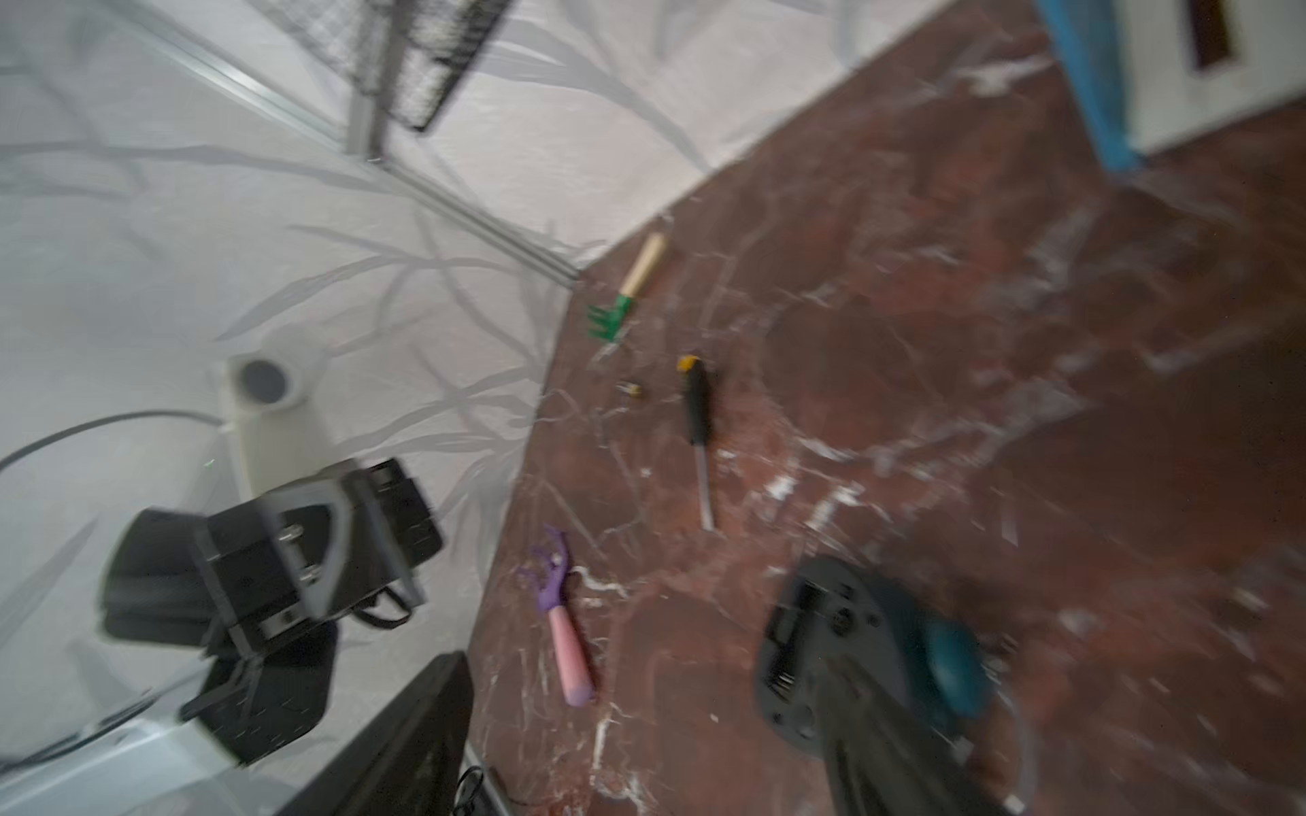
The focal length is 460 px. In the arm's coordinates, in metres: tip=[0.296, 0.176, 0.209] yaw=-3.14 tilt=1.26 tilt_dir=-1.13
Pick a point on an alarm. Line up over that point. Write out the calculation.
Alarm: at (848, 630)
Where the gripper would land: (990, 703)
Error right in the picture ~ -0.041 m
Error up in the picture ~ 0.028 m
Picture right, in the arm's axes = (cos(yaw), sin(yaw)) = (cos(-3.14), sin(-3.14)) = (-1.000, -0.002)
Picture up, in the arm's axes = (-sin(yaw), cos(yaw)) = (0.002, -1.000)
Move = error right * picture right + error up * picture up = -0.041 * (-1.000, -0.002) + 0.028 * (0.002, -1.000) = (0.041, -0.028) m
Goal = tip + move = (0.296, 0.176) + (0.041, -0.028) = (0.337, 0.148) m
Distance to move = sqrt(0.041**2 + (-0.028)**2) = 0.050 m
Lined up before moving (within 0.02 m)? 0.050 >= 0.02, so no
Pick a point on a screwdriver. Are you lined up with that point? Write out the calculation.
Screwdriver: at (695, 416)
Where the gripper would land: (990, 703)
Error right in the picture ~ -0.166 m
Error up in the picture ~ 0.214 m
Picture right, in the arm's axes = (cos(yaw), sin(yaw)) = (cos(-3.14), sin(-3.14)) = (-1.000, -0.002)
Picture up, in the arm's axes = (-sin(yaw), cos(yaw)) = (0.002, -1.000)
Move = error right * picture right + error up * picture up = -0.166 * (-1.000, -0.002) + 0.214 * (0.002, -1.000) = (0.166, -0.214) m
Goal = tip + move = (0.296, 0.176) + (0.166, -0.214) = (0.462, -0.038) m
Distance to move = sqrt(0.166**2 + (-0.214)**2) = 0.271 m
Lined up (within 0.02 m)? 0.271 >= 0.02, so no
